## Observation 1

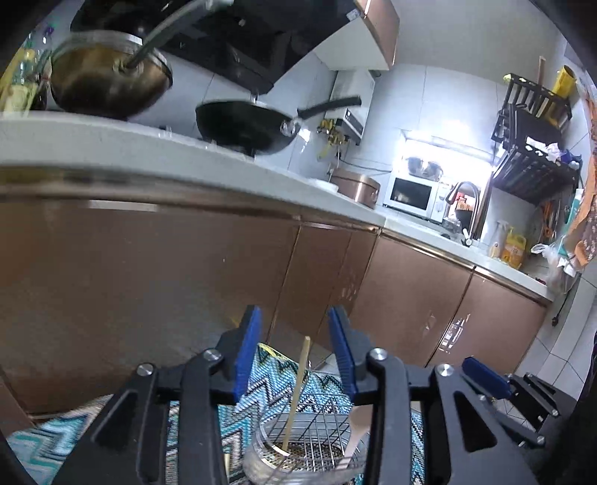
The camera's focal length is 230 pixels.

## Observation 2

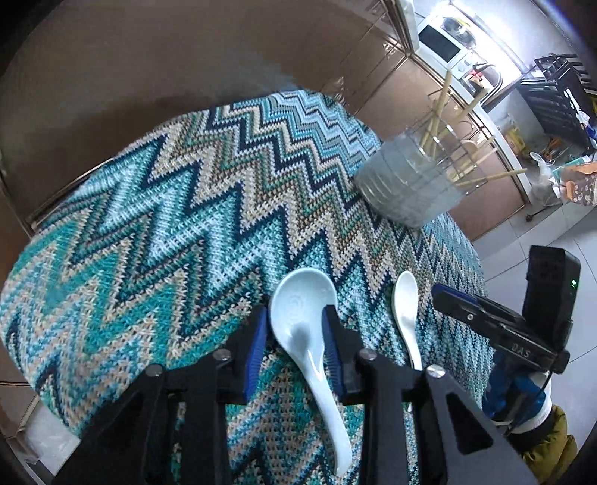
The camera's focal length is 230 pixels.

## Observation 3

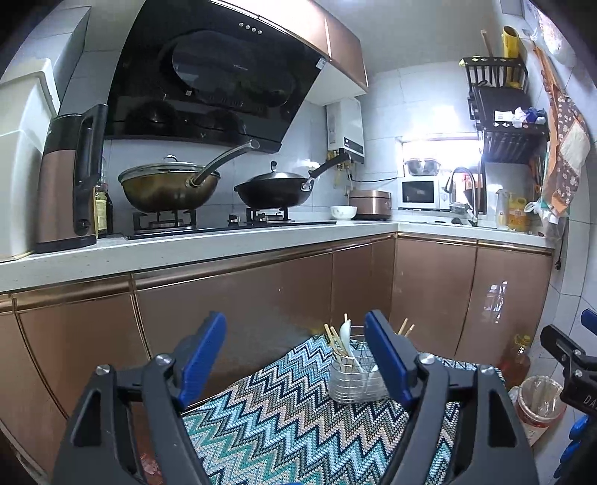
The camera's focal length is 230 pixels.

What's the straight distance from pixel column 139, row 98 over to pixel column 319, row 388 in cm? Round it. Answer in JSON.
{"result_cm": 108}
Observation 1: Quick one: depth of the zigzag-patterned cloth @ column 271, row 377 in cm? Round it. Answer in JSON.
{"result_cm": 37}
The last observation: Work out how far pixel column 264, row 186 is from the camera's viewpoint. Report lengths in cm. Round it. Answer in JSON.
{"result_cm": 79}
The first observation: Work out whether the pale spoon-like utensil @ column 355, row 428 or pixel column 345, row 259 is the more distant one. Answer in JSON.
{"result": "pixel column 345, row 259"}
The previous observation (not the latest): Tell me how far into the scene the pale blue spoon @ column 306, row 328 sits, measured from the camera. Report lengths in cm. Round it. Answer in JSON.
{"result_cm": 13}
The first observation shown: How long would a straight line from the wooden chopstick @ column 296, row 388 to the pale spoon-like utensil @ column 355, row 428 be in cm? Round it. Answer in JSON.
{"result_cm": 9}
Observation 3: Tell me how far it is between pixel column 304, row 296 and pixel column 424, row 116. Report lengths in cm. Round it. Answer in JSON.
{"result_cm": 167}
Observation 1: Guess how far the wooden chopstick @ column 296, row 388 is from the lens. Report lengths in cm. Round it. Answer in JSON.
{"result_cm": 19}
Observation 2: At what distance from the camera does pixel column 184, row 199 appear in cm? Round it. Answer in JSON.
{"result_cm": 14}
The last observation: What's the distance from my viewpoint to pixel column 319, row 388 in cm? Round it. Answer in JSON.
{"result_cm": 45}
